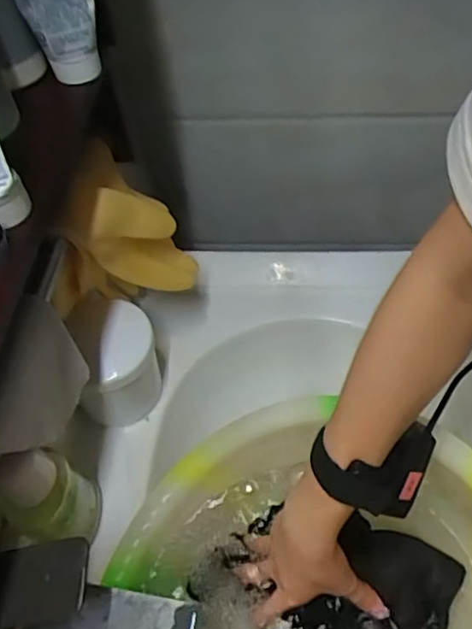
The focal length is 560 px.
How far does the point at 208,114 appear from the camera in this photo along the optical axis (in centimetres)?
83.5

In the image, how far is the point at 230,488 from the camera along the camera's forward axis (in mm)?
557

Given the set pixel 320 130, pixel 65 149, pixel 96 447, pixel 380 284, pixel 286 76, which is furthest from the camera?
pixel 320 130

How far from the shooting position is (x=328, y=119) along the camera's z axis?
2.721 ft

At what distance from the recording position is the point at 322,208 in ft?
3.233

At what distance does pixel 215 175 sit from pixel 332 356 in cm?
42.5

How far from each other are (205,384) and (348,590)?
253 millimetres

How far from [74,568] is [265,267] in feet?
1.404

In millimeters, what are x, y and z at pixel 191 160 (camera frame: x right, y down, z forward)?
(-72, -254, 914)

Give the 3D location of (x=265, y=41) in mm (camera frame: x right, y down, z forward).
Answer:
(38, -353, 701)

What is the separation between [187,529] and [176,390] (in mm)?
143

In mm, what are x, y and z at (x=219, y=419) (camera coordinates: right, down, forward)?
(-17, 112, 624)

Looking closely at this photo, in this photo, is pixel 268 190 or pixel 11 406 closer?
pixel 11 406

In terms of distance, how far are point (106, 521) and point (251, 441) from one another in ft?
0.631

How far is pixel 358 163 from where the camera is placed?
90.5cm

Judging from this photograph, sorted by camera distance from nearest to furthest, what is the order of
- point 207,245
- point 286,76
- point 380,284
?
point 380,284 → point 286,76 → point 207,245

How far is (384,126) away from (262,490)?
579mm

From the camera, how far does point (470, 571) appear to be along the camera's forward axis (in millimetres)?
489

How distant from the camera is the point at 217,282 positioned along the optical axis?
69.0 centimetres

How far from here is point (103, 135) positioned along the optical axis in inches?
19.72

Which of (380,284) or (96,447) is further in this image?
(380,284)

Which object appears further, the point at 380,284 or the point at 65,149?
the point at 380,284

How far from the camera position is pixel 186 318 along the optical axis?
661mm
